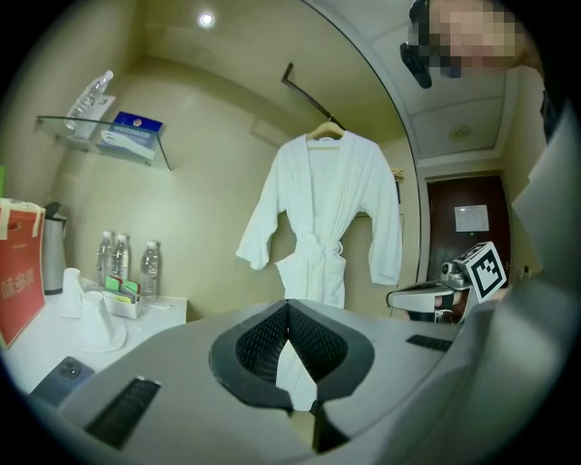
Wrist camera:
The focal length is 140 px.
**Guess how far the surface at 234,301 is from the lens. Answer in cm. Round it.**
Approx. 57 centimeters.

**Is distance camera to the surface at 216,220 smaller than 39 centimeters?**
Nope.

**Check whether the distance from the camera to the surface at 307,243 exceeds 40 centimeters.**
Yep.

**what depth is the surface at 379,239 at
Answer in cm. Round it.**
Approx. 43 centimeters.

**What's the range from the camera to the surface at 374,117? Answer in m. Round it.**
Approx. 0.65 meters.

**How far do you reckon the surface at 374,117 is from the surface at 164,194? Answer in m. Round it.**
Approx. 1.21 meters.

